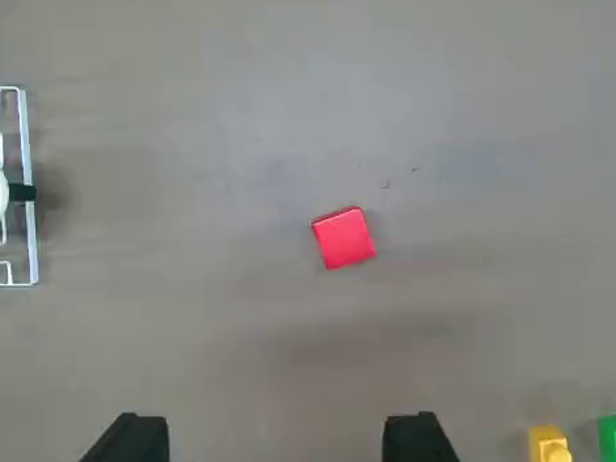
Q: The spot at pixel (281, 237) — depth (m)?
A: 0.589 m
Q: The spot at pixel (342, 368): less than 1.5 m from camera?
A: Yep
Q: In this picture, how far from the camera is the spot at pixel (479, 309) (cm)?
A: 58.9 cm
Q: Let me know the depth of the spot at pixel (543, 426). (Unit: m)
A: 0.600 m
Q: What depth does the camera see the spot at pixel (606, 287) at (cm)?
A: 58.3 cm
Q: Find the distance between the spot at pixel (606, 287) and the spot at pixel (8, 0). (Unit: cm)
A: 75.4 cm
